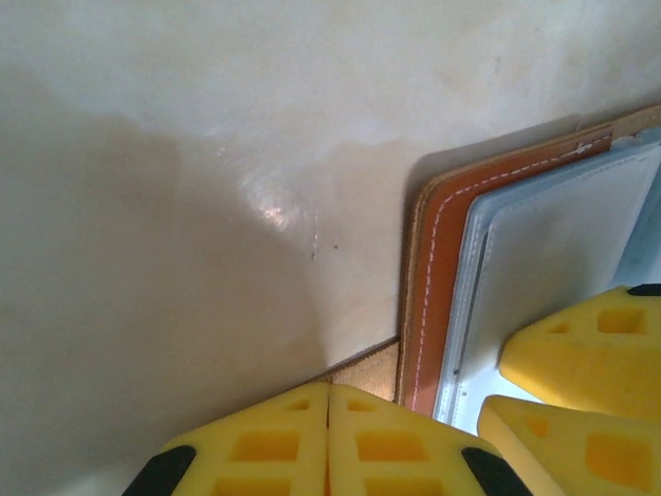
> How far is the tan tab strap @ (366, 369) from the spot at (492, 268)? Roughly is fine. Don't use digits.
Four centimetres.
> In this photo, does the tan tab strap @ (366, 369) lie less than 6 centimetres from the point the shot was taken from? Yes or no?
No.
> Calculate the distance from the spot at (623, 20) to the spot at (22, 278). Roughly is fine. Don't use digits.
Twelve centimetres.
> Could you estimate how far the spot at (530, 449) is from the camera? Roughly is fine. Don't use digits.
Eight centimetres.
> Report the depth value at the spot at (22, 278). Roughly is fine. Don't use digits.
Five centimetres.
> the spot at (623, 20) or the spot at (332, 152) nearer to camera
The spot at (332, 152).
